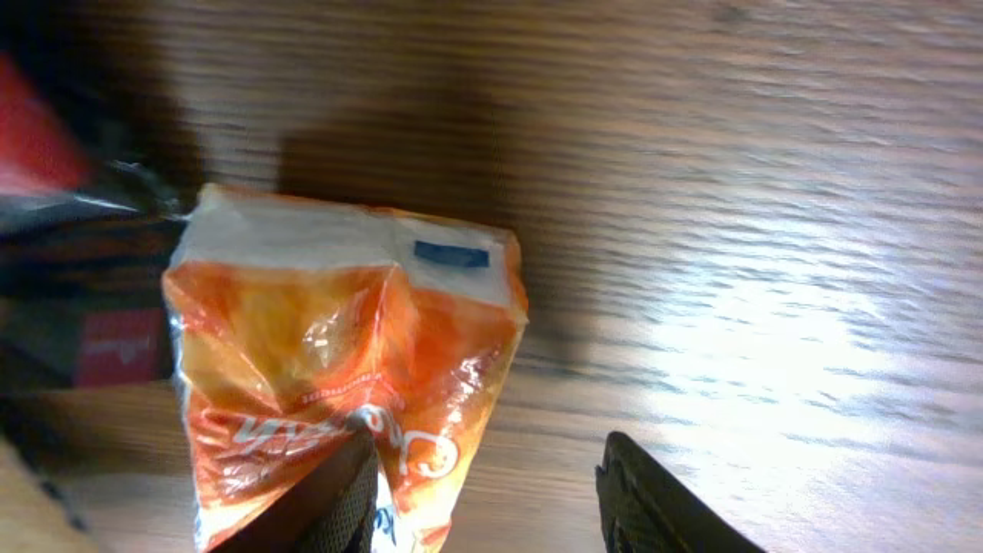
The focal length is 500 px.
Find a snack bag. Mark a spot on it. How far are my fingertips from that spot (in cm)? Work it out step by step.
Where the fingertips would meet: at (486, 458), depth: about 9.5 cm
Snack bag: at (349, 306), depth: about 7.0 cm
Forward = object depth - fingertip depth = 7.0 - 9.5 = -2.5 cm
Right of the fingertips: about -1.9 cm
Down from the fingertips: about -3.0 cm
Total distance = sqrt(forward^2 + right^2 + down^2) = sqrt((-2.5)^2 + (-1.9)^2 + (-3.0)^2) = 4.3 cm
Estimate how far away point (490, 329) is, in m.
0.073
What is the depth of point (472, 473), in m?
0.125
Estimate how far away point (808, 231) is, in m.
0.083
